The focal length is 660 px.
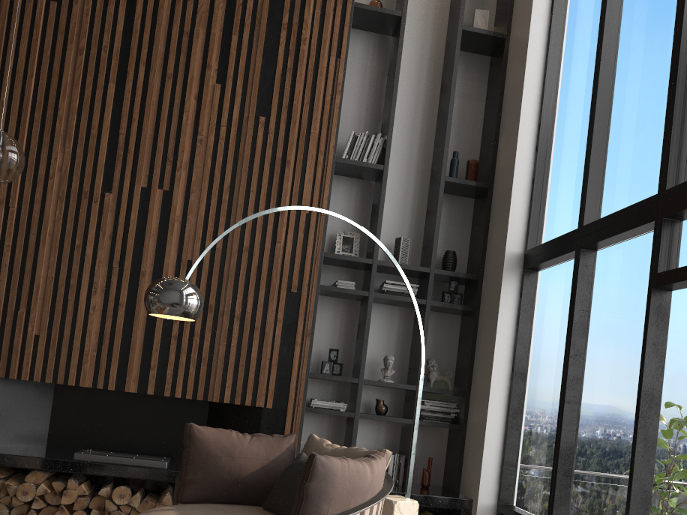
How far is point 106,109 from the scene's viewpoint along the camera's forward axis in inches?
210

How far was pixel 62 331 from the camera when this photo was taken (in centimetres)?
498

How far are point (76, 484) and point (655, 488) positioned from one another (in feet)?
15.3

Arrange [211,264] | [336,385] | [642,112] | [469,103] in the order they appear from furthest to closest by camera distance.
[469,103] > [336,385] > [211,264] > [642,112]

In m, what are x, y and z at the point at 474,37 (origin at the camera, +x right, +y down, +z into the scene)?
(1.16, -1.93, 6.28)

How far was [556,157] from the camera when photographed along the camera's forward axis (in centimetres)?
548

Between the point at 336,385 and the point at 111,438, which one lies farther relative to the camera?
the point at 336,385

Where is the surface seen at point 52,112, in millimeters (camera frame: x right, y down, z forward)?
(-2236, -1102, 5263)

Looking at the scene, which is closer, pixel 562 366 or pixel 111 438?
pixel 562 366

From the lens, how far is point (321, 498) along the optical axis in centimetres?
302

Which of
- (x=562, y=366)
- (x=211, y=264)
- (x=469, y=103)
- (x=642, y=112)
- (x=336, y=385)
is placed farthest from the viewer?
(x=469, y=103)

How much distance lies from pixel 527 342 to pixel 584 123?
66.6 inches

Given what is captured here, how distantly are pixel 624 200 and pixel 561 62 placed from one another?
6.00 feet

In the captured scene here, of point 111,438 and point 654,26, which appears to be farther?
point 111,438

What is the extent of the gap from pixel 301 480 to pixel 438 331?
10.4ft

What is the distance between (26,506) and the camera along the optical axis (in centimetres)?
457

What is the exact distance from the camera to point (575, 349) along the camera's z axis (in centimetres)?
443

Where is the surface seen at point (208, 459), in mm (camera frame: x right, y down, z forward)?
(-844, 1251, 3936)

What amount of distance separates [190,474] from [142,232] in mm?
2110

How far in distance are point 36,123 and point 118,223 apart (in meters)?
0.97

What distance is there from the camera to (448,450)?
18.9ft

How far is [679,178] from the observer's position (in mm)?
3796

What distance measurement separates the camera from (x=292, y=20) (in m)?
5.76
